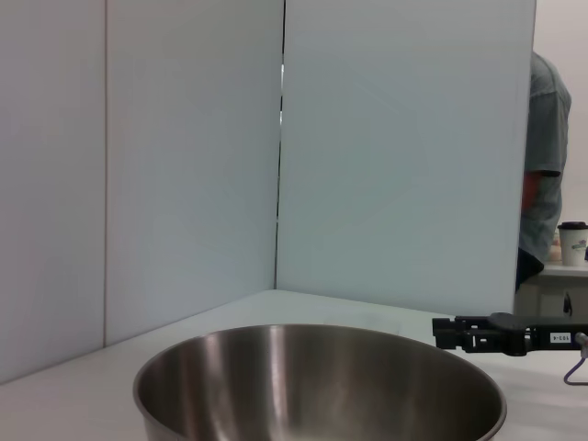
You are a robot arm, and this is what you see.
Depth-wise, of the spot at (314, 312) and the spot at (45, 322), the nearer is the spot at (45, 322).
The spot at (112, 273) has a depth from the camera of 66.5 centimetres.
Measured from the camera, the spot at (442, 30) is 87.2 centimetres away.
